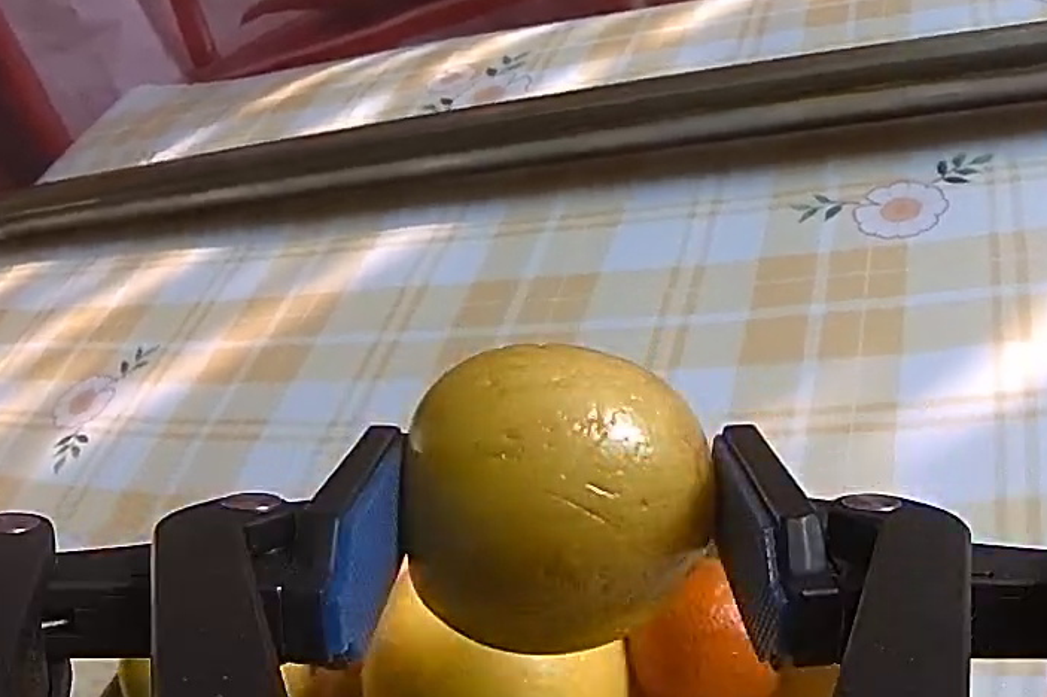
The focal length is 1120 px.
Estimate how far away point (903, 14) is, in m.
0.471
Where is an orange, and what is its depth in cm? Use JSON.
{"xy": [691, 653], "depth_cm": 20.8}
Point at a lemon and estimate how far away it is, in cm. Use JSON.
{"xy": [444, 693], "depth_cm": 19.9}
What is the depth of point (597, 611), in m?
0.128
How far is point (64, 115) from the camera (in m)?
0.752
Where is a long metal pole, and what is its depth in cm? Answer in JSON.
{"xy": [998, 69], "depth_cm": 37.0}
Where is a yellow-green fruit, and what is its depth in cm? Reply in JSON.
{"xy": [559, 471], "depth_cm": 12.8}
